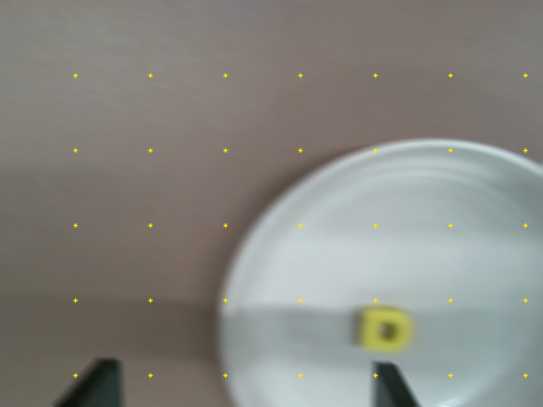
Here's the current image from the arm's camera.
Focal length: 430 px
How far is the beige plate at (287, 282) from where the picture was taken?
22.7 cm
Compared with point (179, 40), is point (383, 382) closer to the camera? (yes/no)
yes
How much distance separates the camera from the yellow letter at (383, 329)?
22.9 cm
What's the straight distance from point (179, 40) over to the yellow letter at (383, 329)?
18.4 cm
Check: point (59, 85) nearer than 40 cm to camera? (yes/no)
yes
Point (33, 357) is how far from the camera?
25.5 cm
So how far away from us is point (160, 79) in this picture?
22.0 cm
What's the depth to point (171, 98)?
22.2 cm
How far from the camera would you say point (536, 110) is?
21.1 cm
